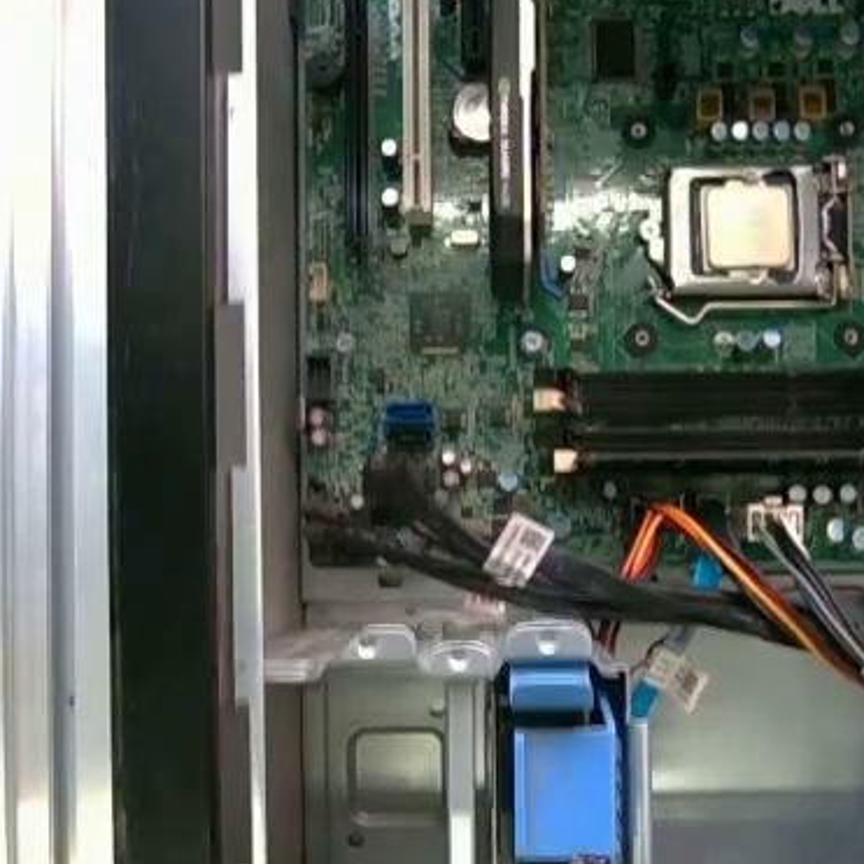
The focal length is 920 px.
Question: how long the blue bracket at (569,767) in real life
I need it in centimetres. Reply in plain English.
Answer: About 4.1 centimeters.

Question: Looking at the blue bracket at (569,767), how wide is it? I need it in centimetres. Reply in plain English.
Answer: 2.2 centimeters, roughly.

